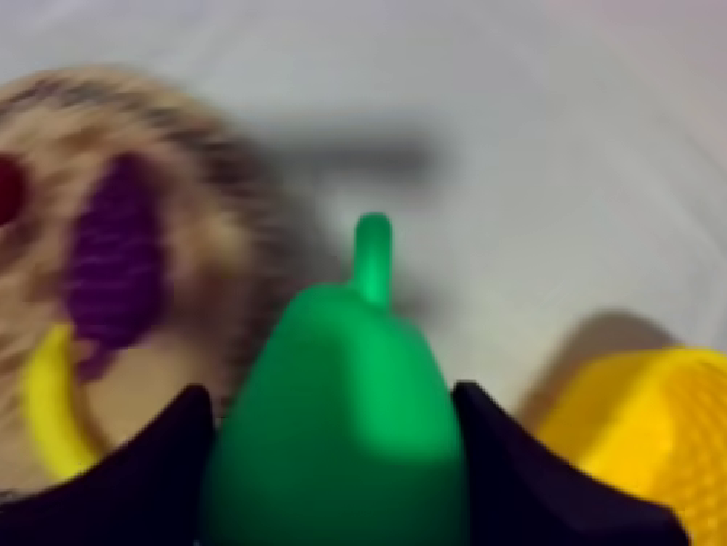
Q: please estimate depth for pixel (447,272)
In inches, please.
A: ~14.3 inches.
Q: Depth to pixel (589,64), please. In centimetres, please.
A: ~38.9 centimetres.
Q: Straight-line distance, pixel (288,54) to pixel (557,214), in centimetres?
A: ~21.5 centimetres.
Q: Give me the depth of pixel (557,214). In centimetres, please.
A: ~37.9 centimetres.
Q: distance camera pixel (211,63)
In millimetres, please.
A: ~344 millimetres.
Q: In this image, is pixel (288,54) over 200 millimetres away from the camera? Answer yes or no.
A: Yes.
